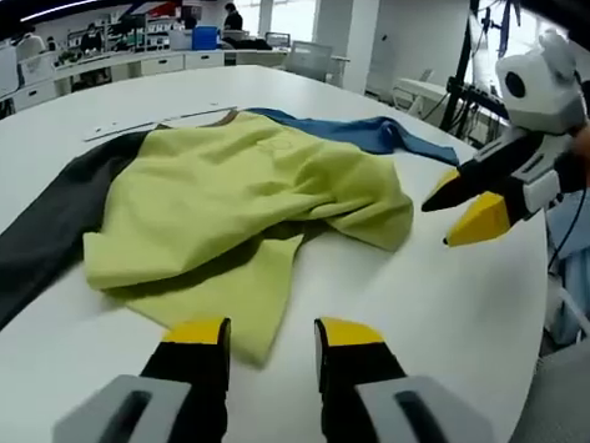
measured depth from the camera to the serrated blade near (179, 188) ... Not in the image.
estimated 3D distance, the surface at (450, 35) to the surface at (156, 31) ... 554.6 cm.
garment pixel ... (232, 202)
